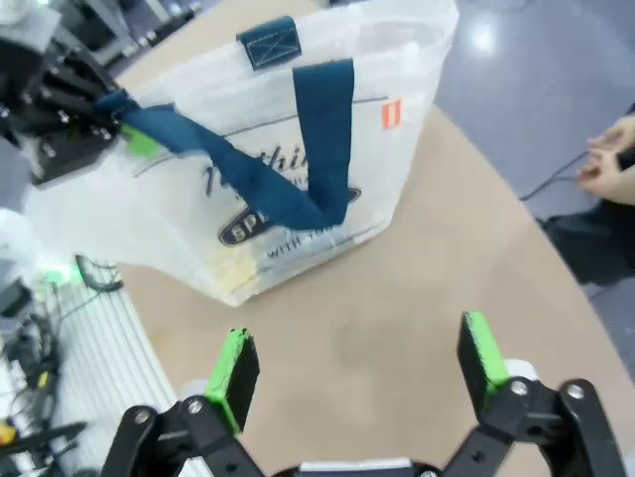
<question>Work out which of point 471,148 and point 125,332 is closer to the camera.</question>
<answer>Point 471,148</answer>
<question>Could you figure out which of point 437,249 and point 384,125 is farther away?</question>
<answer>Point 437,249</answer>
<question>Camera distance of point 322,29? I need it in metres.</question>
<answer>0.208 m</answer>
